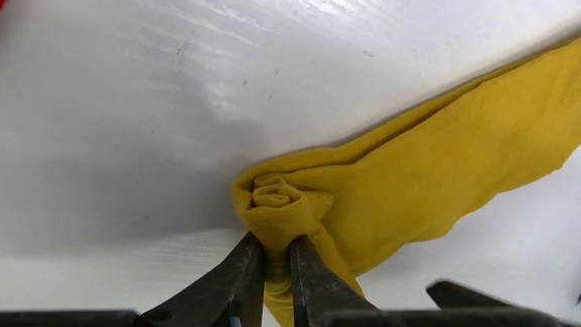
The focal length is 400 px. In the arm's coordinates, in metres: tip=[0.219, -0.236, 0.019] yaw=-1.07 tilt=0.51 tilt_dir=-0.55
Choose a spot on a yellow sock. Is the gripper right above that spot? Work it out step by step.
Yellow sock: pixel (381, 191)
Spot straight below the gripper: (277, 239)
Error right in the picture ≈ 0.051 m
Error up in the picture ≈ 0.002 m
Picture right, in the arm's axes = (cos(yaw), sin(yaw)) = (cos(-1.07), sin(-1.07)) = (0.480, -0.877)
Picture up, in the arm's axes = (-sin(yaw), cos(yaw)) = (0.877, 0.480)
Move = error right × picture right + error up × picture up = 0.051 × (0.480, -0.877) + 0.002 × (0.877, 0.480) = (0.026, -0.044) m
New position = tip + move = (0.219, -0.236) + (0.026, -0.044) = (0.245, -0.280) m
Distance to move = √(0.026² + (-0.044)²) = 0.051 m
Lined up (within 0.02 m)? 0.051 ≥ 0.02, so no
